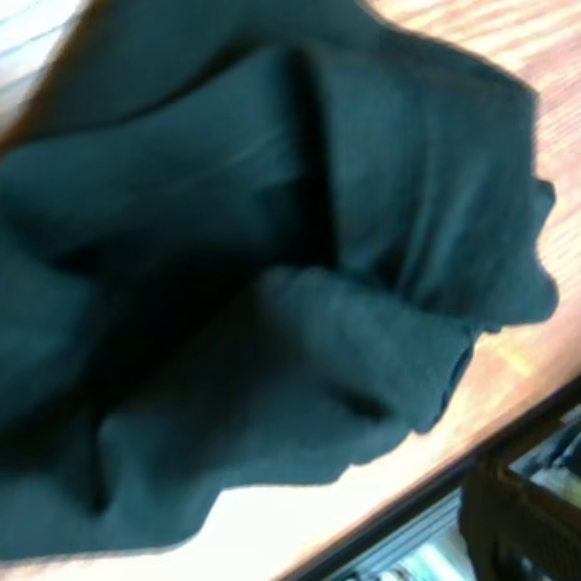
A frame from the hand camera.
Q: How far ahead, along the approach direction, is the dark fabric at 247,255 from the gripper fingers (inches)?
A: About 4.4 in along the axis.
